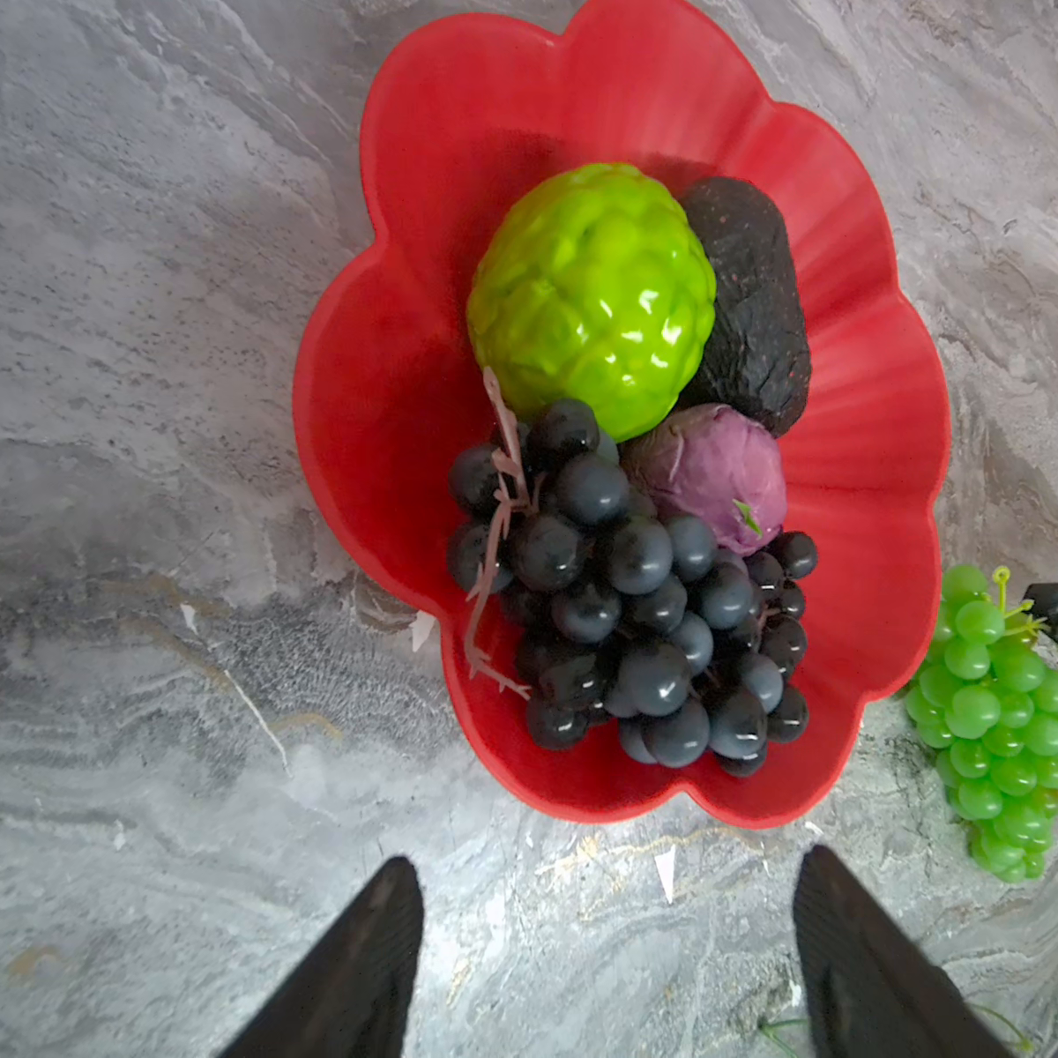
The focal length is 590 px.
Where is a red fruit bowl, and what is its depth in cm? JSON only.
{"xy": [497, 104], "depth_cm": 17.2}
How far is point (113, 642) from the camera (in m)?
0.152
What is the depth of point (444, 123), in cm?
16.2
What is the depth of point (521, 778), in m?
0.152
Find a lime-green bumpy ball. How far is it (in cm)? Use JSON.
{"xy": [592, 288], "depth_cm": 15.0}
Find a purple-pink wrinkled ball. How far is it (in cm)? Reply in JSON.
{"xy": [709, 460], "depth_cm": 18.8}
